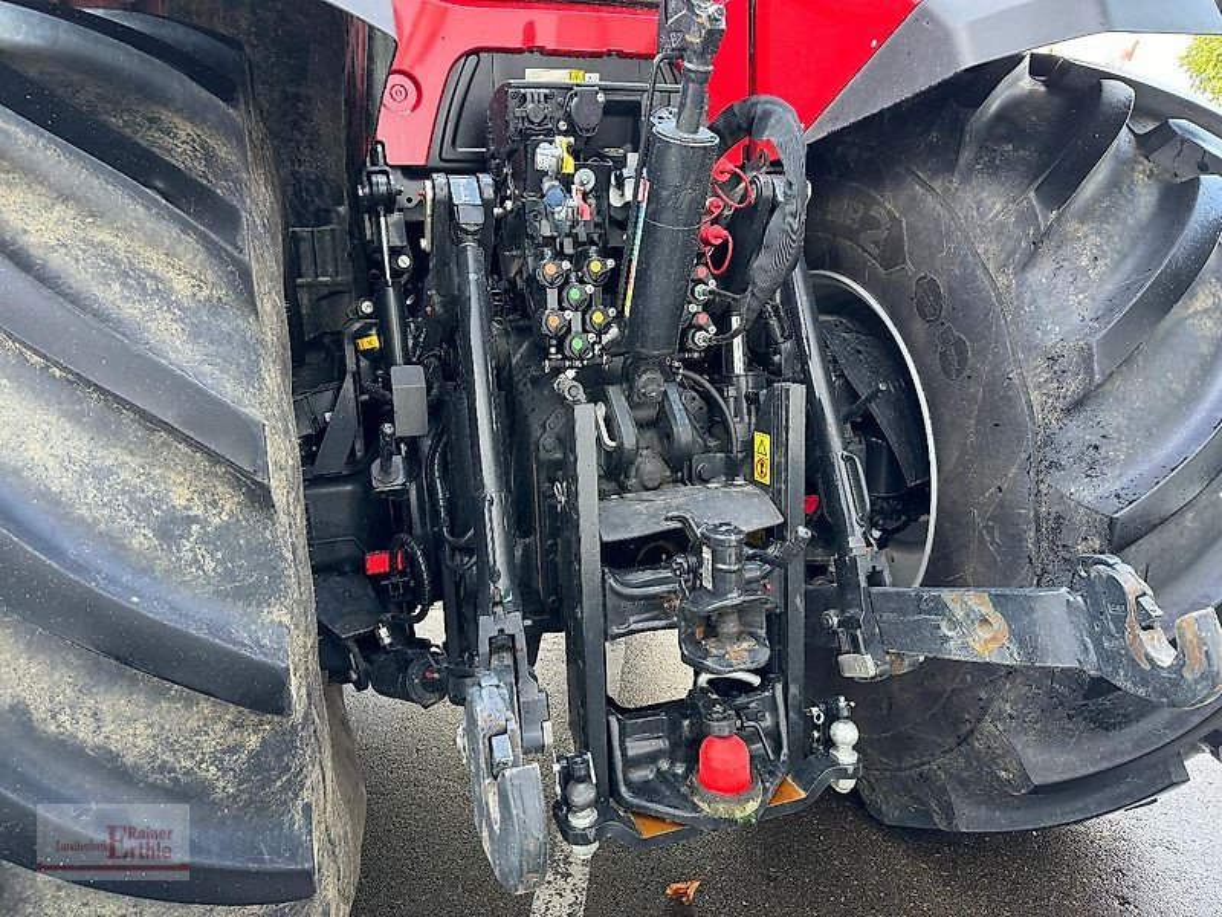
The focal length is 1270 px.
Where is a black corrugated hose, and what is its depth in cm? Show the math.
Pixel: (795, 204)
Edge pixels: (749, 326), (764, 97)
Apparent size = √((764 - 749)² + (326 - 97)²) = 229 px
Actual size ≈ 43.0 cm
Depth = focal length · actual size / apparent size = 1270 · 43.0 / 229 = 238.5 cm
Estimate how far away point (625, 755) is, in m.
2.381
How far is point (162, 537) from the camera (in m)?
1.665
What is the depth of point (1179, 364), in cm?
219.5
